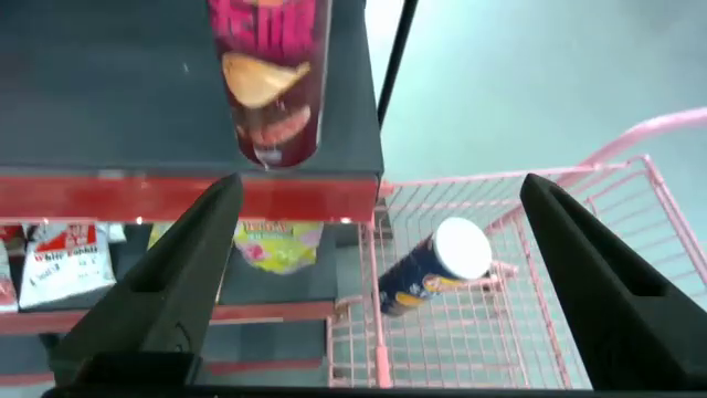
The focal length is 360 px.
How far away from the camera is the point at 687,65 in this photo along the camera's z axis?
6.953ft

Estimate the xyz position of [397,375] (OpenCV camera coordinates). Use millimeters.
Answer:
(125, 496, 1039)

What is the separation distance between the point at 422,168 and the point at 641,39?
5.868 ft

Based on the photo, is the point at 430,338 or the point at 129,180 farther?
the point at 430,338

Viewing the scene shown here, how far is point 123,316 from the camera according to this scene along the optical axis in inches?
2.76

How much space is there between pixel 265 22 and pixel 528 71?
6.821ft

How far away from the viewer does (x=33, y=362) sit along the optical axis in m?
0.91

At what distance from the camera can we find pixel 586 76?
6.397 feet

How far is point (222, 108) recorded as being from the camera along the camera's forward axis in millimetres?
299

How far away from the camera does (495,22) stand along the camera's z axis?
205.9 cm

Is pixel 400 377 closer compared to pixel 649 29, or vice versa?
pixel 400 377

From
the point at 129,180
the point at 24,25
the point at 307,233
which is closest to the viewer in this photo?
the point at 129,180

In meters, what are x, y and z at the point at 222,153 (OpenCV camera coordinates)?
(-0.099, -0.036, 0.275)

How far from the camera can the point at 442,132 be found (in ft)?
5.33

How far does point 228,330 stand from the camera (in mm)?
980

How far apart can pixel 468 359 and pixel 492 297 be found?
213 mm

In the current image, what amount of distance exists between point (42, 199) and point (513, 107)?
6.093 ft

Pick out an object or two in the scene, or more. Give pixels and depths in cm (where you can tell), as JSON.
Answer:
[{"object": "pink cart", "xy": [530, 289]}, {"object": "blue can", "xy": [436, 265], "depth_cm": 39.8}]
